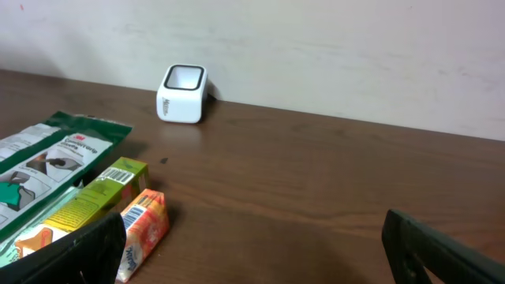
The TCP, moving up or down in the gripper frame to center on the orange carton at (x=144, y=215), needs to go 0.092m down.
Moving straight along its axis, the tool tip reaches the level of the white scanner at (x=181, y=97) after 0.401m.
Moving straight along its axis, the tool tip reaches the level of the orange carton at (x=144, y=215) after 0.116m.
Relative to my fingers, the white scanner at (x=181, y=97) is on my left.
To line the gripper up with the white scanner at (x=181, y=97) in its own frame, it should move 0.132m left and 0.055m down.
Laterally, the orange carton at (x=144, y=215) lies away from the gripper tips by 0.100m left.
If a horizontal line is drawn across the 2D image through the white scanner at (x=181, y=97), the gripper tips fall below it.
